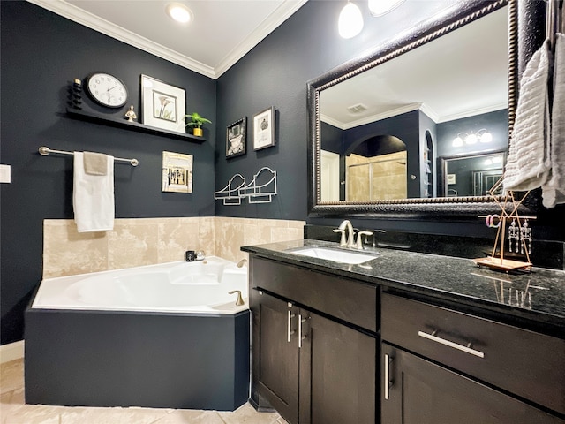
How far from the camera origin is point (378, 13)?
50.4 inches

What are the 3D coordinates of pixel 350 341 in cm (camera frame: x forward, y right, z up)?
(89, 25, -47)

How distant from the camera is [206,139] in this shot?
276cm

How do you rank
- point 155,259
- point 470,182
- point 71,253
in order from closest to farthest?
point 470,182
point 71,253
point 155,259

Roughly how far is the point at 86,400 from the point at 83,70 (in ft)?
7.97

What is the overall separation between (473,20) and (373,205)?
0.91 meters

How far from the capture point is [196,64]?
105 inches

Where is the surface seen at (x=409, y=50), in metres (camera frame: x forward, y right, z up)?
(1.27, 0.65, 0.83)

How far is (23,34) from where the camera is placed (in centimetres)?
184

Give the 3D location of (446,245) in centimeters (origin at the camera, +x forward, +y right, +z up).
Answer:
(112, 75, -15)

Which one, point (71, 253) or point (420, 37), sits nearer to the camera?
point (420, 37)

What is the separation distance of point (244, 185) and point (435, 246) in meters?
1.72

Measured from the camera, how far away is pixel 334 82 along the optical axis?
5.25ft

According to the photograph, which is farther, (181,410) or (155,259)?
(155,259)

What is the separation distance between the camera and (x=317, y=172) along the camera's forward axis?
5.68 feet

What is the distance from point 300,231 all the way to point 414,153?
3.03 feet

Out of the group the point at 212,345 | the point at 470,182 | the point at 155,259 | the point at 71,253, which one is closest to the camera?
the point at 470,182

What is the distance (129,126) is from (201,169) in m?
0.77

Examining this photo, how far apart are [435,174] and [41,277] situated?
2770 millimetres

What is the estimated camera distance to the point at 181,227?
8.46 feet

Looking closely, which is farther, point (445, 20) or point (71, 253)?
point (71, 253)

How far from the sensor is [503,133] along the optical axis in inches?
39.6

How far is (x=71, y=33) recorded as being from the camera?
2.02 m
